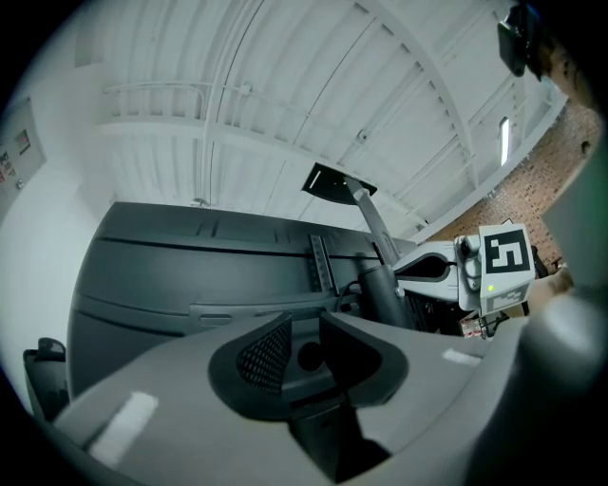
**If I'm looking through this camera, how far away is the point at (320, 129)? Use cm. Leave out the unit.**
115.7

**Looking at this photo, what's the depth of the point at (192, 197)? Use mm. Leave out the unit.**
1489

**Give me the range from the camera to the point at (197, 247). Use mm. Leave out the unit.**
215

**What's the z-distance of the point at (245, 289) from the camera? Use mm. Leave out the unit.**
207

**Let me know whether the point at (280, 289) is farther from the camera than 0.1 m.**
yes

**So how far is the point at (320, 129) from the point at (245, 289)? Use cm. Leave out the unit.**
152.0

